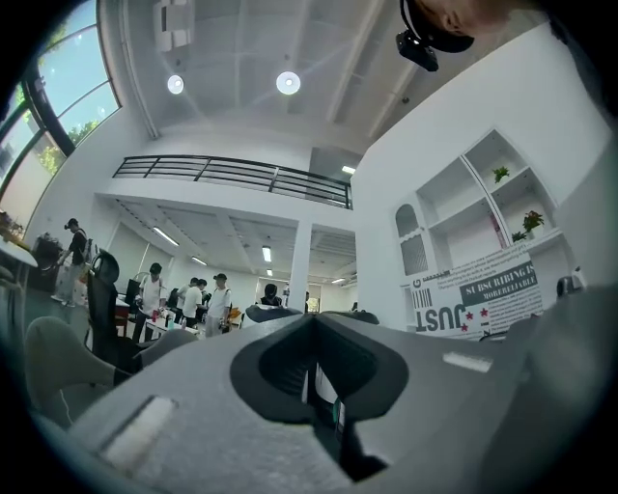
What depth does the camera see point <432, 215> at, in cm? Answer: Estimated at 84.7 cm.
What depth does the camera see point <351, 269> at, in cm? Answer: Estimated at 497.5 cm.
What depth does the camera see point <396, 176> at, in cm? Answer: Estimated at 149.5 cm.
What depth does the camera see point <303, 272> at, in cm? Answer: Estimated at 196.2 cm.
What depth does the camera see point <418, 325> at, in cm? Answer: Estimated at 16.3 cm.
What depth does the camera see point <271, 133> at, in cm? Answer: Estimated at 320.8 cm.
